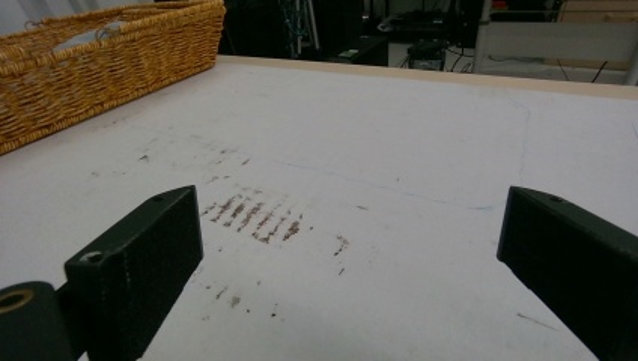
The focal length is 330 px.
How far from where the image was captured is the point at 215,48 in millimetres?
494

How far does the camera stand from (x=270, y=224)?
0.21m

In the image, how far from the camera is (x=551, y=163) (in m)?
0.23

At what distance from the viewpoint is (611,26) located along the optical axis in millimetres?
1276

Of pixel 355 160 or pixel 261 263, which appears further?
pixel 355 160

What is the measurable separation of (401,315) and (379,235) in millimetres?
51

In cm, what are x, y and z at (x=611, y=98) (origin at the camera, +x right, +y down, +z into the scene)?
(27.0, -7.5, 30.0)

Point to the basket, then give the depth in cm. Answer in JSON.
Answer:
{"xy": [91, 68], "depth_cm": 36.3}

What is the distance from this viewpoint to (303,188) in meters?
0.24

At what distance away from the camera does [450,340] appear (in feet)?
0.47

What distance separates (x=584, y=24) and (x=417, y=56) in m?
0.65

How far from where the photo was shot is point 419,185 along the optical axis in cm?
22.8

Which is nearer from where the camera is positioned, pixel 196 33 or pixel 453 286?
pixel 453 286

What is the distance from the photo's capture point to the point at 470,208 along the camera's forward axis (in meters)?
0.20

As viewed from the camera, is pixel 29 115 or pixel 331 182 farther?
pixel 29 115

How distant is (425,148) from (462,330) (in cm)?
15.3

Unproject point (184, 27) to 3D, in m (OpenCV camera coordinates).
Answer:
(-0.178, -0.201, 0.430)

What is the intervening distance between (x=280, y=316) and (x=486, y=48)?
1.76m
